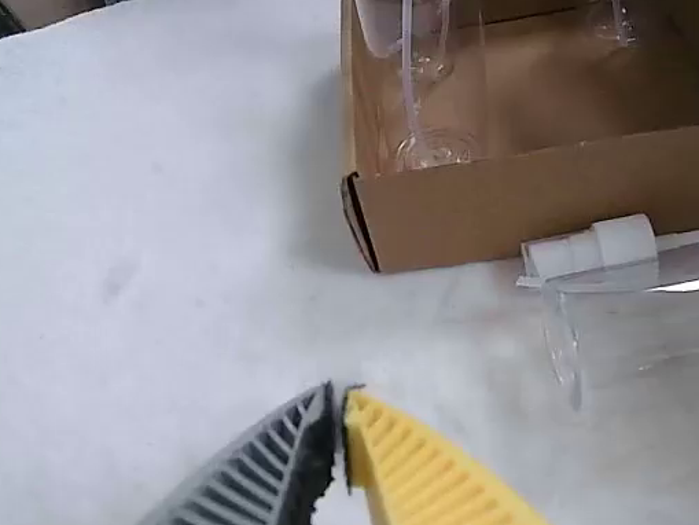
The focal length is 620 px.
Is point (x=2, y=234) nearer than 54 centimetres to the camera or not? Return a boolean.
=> true
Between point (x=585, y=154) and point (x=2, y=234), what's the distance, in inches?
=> 12.7 inches
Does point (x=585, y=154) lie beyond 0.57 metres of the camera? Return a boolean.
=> false
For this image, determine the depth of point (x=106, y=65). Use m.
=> 0.452 metres
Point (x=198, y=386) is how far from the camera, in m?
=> 0.268 metres
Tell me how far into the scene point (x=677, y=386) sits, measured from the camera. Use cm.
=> 21.9 centimetres
